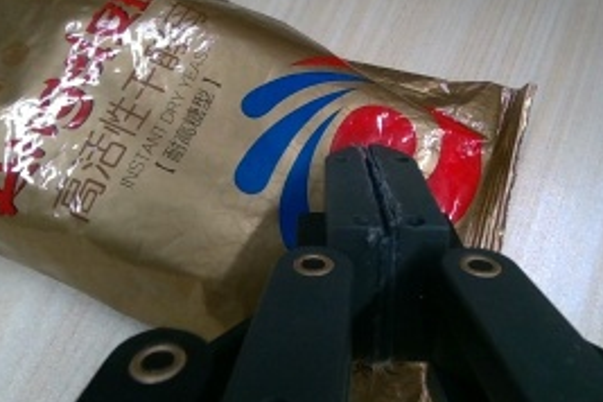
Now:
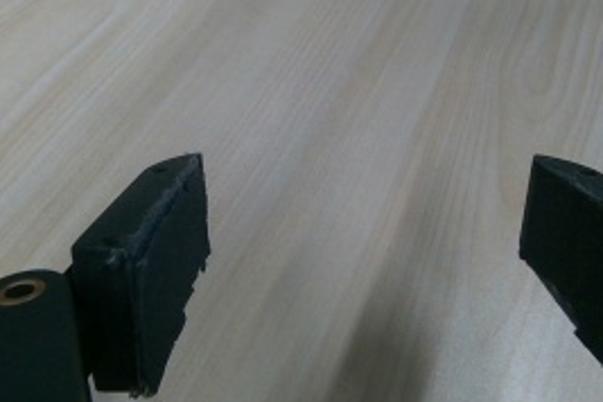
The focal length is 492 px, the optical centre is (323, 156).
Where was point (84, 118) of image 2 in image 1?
hidden
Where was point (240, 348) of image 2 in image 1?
out of view
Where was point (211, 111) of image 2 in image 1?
hidden
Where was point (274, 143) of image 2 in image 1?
hidden
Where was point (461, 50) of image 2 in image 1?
out of view
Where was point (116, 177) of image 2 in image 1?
hidden
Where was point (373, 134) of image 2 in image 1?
hidden
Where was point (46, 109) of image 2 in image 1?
hidden
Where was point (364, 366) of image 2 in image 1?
out of view
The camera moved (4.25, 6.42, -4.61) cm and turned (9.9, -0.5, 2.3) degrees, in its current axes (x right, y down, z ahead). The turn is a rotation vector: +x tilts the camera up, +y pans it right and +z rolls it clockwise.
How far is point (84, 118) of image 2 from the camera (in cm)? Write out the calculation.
Same point in image 1: hidden, so can't triangulate
Depth ≈ 16.2 cm
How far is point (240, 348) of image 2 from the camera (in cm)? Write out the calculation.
Same point in image 1: out of view, so can't triangulate
Depth ≈ 12.7 cm
